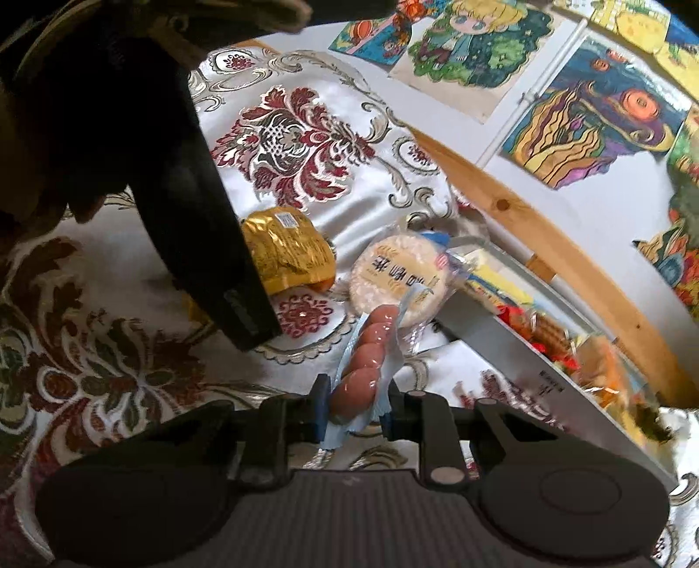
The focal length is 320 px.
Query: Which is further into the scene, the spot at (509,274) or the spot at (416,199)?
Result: spot at (509,274)
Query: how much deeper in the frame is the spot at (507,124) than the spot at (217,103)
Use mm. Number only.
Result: 208
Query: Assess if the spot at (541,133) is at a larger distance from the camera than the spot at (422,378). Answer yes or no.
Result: yes
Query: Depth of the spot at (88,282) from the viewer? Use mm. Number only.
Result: 128
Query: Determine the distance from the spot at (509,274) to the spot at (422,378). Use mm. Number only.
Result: 329
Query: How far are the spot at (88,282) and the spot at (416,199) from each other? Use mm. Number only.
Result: 338
